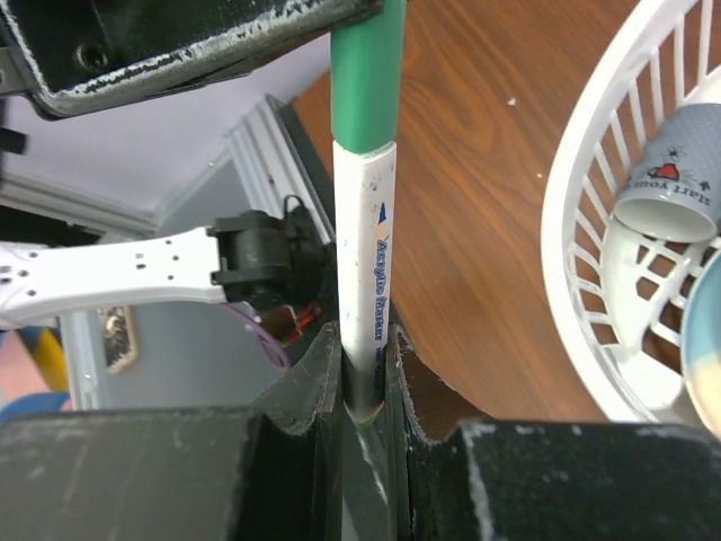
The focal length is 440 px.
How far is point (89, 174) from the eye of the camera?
0.63 metres

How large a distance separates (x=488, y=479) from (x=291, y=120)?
0.64m

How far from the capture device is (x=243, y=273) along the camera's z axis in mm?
399

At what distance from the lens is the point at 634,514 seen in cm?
2.9

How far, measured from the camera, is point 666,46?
12.36 inches

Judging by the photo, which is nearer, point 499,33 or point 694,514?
point 694,514

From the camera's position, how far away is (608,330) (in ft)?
1.15

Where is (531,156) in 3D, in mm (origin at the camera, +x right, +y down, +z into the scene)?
(159, -119, 432)

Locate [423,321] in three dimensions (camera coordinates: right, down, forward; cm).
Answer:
(5.6, 4.6, 46.2)

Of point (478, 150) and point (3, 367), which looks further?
point (3, 367)

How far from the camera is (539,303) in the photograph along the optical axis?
40.6 cm

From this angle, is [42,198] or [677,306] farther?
[42,198]

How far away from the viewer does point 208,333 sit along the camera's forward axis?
620 millimetres

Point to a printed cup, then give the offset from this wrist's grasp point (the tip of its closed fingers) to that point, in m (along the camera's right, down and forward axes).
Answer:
(667, 186), offset (0.206, -0.080, 0.152)

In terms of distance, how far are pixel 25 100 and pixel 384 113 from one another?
1.975ft

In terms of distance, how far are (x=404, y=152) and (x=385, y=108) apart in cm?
44.2

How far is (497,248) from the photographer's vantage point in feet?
1.43

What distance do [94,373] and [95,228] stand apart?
257 mm

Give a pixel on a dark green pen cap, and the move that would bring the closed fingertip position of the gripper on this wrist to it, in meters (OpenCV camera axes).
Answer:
(367, 79), offset (0.001, -0.051, -0.075)
